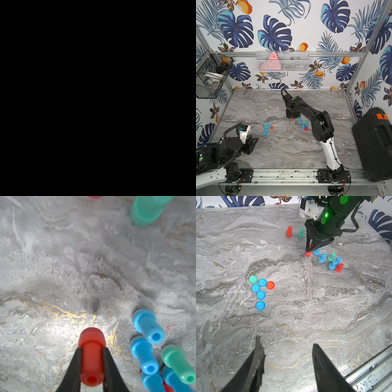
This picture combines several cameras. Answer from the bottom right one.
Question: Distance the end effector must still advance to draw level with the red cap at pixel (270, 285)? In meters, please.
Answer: about 0.262 m

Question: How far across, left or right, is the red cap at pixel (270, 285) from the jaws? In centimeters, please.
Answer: 5.7 cm to the left

